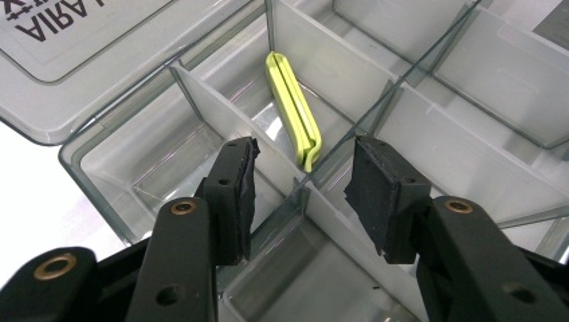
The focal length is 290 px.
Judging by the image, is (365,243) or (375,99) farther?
(375,99)

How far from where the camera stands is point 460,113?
13.9cm

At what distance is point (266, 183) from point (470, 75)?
0.344ft

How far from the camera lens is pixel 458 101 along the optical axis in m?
0.142

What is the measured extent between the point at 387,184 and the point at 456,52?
9.7 centimetres

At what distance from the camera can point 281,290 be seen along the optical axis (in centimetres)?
11.3

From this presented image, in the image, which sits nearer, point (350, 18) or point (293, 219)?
point (293, 219)

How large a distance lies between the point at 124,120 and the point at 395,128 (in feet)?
0.336

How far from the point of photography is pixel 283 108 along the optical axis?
5.07 inches

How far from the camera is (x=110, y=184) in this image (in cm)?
11.2

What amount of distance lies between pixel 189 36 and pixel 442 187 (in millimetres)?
118

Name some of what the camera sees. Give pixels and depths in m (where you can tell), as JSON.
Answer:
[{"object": "long yellow-green clip", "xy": [291, 101], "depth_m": 0.130}, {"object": "divider", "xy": [222, 112]}]

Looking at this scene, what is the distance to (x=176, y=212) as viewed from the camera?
61mm

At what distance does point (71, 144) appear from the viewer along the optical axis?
9.0 cm

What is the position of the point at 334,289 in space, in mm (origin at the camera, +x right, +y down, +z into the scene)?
(20, 50, 113)

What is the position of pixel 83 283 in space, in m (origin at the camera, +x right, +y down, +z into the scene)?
(-0.032, 0.019, 0.046)

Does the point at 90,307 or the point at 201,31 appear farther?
the point at 201,31

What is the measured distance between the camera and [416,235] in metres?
0.066
